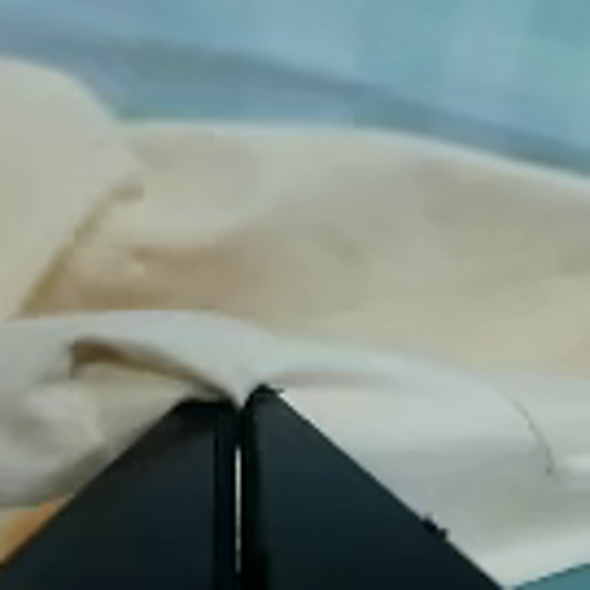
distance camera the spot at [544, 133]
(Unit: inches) About 14.8 in from the camera.
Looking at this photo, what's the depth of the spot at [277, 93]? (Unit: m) 0.293 m or so.
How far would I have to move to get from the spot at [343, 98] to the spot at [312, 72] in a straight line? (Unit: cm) Roughly 1.4 cm.
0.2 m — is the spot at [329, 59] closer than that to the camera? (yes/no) No.
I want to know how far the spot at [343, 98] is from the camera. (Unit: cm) Its depth is about 31.0 cm.
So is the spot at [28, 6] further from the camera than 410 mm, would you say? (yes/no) No.
